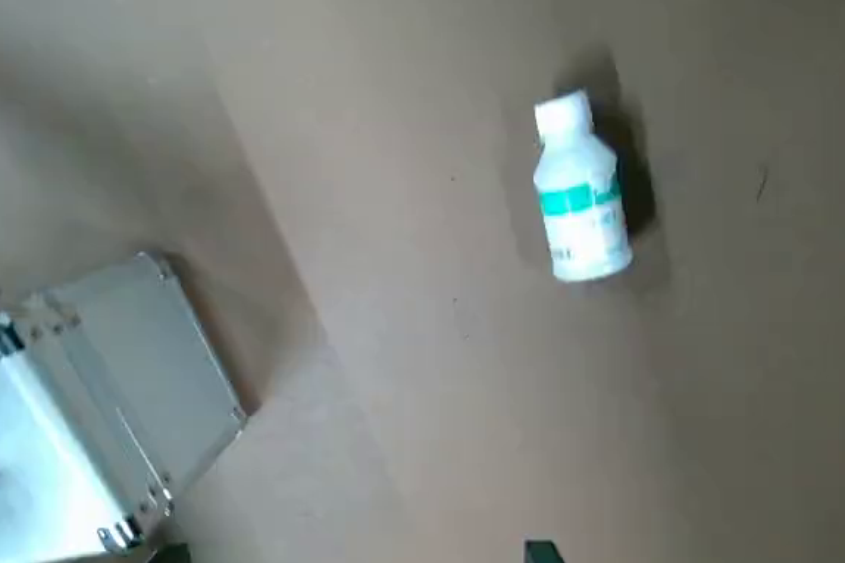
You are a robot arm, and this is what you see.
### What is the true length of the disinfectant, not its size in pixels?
100 millimetres

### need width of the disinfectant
41 millimetres

